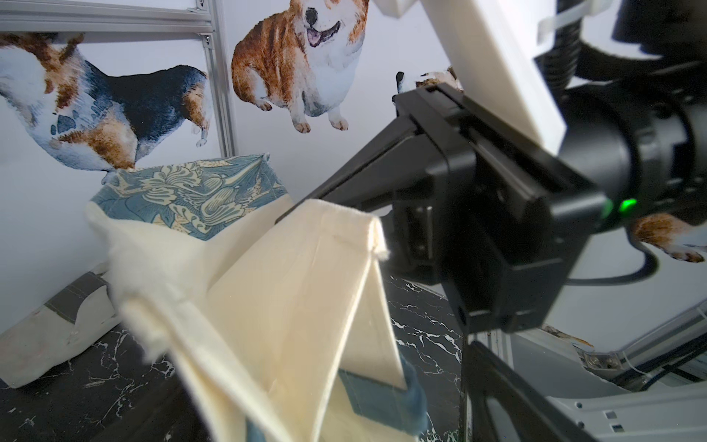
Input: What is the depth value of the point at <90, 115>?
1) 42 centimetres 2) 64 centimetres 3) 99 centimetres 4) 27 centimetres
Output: 1)
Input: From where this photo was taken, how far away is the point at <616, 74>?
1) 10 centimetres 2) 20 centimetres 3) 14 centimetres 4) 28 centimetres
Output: 1)
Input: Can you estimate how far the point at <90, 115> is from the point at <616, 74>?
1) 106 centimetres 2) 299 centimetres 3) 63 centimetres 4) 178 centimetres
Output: 3)
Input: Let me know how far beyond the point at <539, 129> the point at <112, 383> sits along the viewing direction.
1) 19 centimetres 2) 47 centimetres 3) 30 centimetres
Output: 3)
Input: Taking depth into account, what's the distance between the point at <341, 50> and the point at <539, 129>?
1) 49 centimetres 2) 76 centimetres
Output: 1)
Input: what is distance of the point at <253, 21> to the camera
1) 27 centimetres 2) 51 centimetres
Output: 2)
